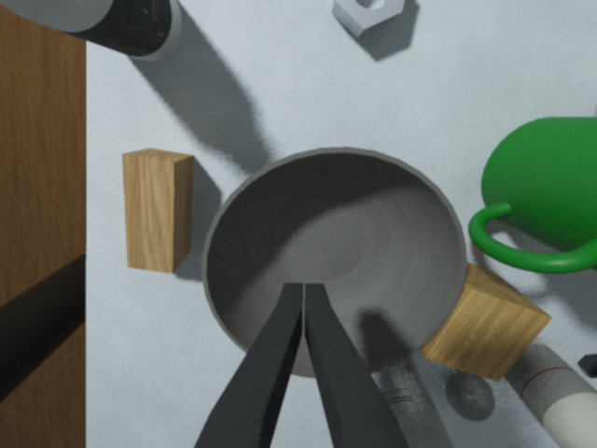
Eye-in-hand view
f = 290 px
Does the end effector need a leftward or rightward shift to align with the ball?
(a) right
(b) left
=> a
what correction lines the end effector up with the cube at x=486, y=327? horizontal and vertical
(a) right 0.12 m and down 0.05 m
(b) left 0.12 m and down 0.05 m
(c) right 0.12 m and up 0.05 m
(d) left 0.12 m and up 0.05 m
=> a
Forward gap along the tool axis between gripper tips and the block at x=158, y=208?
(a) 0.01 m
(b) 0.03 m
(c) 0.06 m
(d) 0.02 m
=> c
